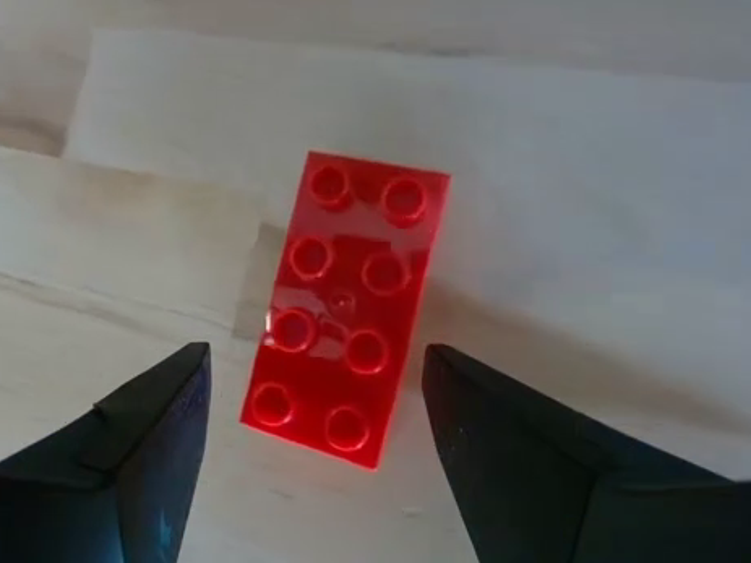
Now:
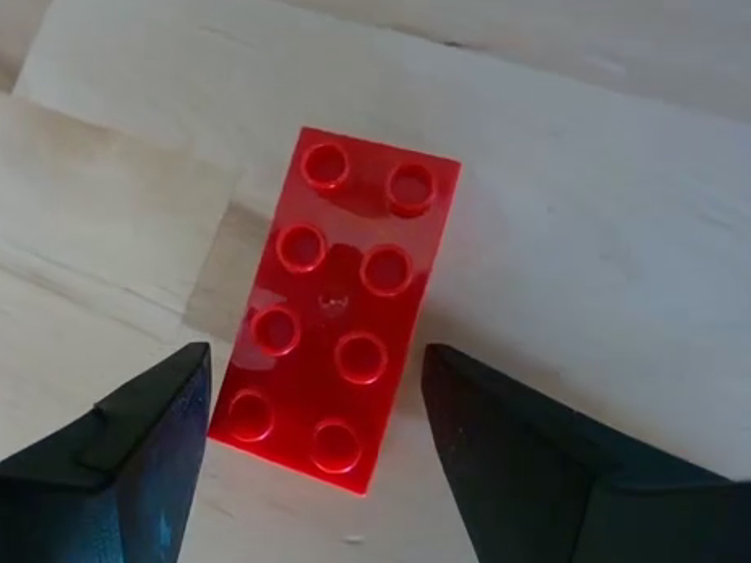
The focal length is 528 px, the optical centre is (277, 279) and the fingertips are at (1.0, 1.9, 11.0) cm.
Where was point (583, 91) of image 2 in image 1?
[568, 79]
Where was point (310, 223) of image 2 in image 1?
[317, 235]
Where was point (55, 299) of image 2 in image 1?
[118, 328]
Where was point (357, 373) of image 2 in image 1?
[363, 365]
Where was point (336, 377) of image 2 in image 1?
[345, 368]
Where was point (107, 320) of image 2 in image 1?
[165, 341]
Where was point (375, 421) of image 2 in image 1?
[381, 405]
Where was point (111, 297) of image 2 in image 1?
[166, 320]
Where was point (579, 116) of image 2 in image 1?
[568, 102]
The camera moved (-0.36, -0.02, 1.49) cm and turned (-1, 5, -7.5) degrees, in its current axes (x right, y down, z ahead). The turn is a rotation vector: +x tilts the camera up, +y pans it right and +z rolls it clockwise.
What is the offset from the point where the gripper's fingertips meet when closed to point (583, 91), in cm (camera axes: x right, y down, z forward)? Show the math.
In image 1: (568, 79)
Lens distortion: small
With the camera's turn undone = (568, 79) rotated by (1, -5, 7.5) degrees = (535, 113)
Parallax in x = 535 − 583 = -48 px
Pixels from centre = 535 − 277 = 258 px
Depth = (focal length × move right − pixels from centre × move ahead) ÷ parallax = (528 × (-0.36) − 258 × 1.49) ÷ (-48) = (-190.08 − 384.42) ÷ (-48) = -574.5 ÷ (-48) = 12.0 cm
Right of the camera = (x − centre x) × depth ÷ focal length = (583 − 277) × 12.0 ÷ 528 = 7.0 cm
Down from the camera = (y − centre y) × depth ÷ focal length = (91 − 279) × 12.0 ÷ 528 = -4.3 cm
From the fingertips = (right, down, depth) − fingertips = (7.0, -4.3, 12.0) − (1.0, 1.9, 11.0) = (6.0, -6.2, 1.0) cm
If I closed now, would that point be between the fingertips? no
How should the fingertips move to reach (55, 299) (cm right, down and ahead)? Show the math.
In image 1: (118, 328)
Lens distortion: small
With the camera's turn undone = (118, 328) rotated by (1, -5, 7.5) degrees = (62, 295)
Parallax in x = 62 − 55 = 7 px, too small to triangulate
Depth ≈ 13.1 cm
Right of the camera = (x − centre x) × depth ÷ focal length = (55 − 277) × 13.1 ÷ 528 = -5.5 cm
Down from the camera = (y − centre y) × depth ÷ focal length = (299 − 279) × 13.1 ÷ 528 = 0.5 cm
From the fingertips = (right, down, depth) − fingertips = (-5.5, 0.5, 13.1) − (1.0, 1.9, 11.0) = (-6.5, -1.4, 2.1) cm
If I closed now, would that point be between the fingertips? no
